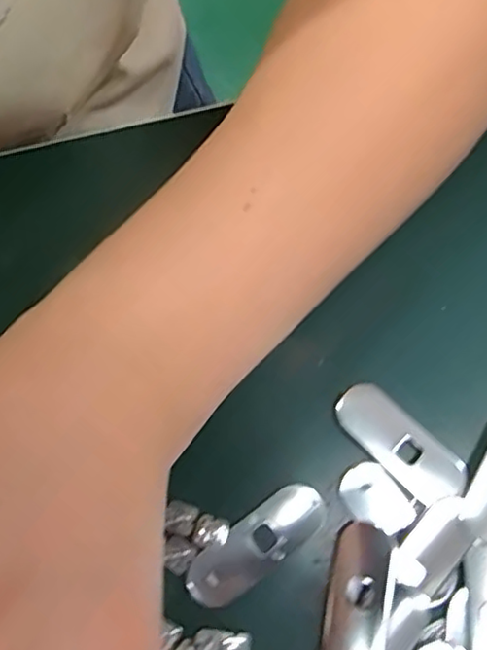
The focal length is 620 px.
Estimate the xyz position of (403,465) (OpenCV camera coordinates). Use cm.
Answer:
(5.4, 4.8, 20.7)

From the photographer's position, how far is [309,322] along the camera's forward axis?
22.2 cm

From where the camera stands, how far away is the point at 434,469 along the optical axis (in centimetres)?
20.6

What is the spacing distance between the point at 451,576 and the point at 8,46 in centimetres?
21.9

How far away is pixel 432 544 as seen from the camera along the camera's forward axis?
0.201m

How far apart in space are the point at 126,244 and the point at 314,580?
12.6 centimetres

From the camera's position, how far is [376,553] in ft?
0.661

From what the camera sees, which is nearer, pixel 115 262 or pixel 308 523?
pixel 115 262

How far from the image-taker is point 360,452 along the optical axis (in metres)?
0.211

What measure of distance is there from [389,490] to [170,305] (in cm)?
10.3

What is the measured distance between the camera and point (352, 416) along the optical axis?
214 millimetres

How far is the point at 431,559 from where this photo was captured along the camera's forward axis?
20.0 cm

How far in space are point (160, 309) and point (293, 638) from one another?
11.9 centimetres

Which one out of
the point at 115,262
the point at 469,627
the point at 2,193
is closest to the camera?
the point at 115,262

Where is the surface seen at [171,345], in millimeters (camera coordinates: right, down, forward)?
(-18, 5, 159)

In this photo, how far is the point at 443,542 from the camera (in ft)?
0.659

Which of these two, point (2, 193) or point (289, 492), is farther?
point (2, 193)

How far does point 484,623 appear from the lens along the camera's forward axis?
0.192 meters

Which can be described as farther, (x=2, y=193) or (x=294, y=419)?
(x=2, y=193)

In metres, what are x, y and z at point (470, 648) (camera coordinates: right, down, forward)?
(0.072, 0.102, 0.190)

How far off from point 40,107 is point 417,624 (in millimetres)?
223

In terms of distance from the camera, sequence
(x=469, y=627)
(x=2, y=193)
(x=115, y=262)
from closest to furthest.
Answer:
1. (x=115, y=262)
2. (x=469, y=627)
3. (x=2, y=193)

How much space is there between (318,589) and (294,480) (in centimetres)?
3.6
